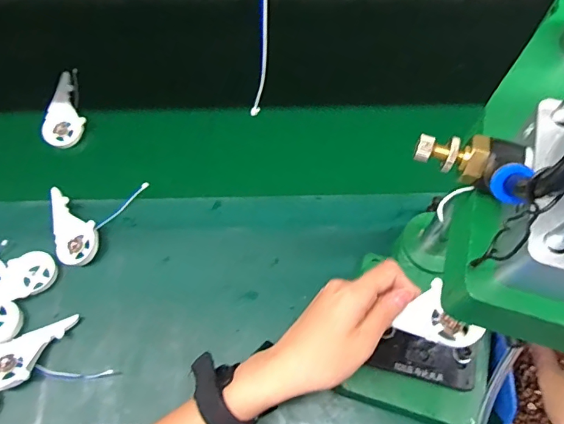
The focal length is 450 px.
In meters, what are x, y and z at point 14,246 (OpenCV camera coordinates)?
(-0.295, 0.038, 0.495)

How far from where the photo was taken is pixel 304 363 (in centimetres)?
31.0

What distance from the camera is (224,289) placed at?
48.6 centimetres

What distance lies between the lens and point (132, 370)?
17.52 inches

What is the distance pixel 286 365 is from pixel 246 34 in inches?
35.11

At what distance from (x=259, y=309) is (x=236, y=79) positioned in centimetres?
74.2

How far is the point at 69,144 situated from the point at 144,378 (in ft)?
1.02

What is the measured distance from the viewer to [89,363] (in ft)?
1.47

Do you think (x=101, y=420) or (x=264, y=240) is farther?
(x=264, y=240)

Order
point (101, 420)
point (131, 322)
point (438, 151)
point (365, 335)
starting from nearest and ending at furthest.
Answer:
point (438, 151) < point (365, 335) < point (101, 420) < point (131, 322)

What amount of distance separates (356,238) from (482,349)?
15.8cm

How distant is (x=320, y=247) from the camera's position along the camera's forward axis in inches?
19.36

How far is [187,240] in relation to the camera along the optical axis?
0.51 metres

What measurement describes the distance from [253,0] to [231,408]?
0.89m

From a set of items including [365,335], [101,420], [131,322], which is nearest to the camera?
[365,335]

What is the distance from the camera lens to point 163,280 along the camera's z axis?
1.607 ft

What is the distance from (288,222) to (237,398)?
233mm

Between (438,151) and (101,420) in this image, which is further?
(101,420)

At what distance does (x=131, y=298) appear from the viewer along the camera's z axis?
0.48 meters

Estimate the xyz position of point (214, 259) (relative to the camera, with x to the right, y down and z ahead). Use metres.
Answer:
(-0.074, 0.053, 0.500)

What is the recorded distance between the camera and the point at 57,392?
43.3 cm

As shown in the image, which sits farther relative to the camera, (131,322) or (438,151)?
(131,322)

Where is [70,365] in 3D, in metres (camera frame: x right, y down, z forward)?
(-0.211, 0.154, 0.448)
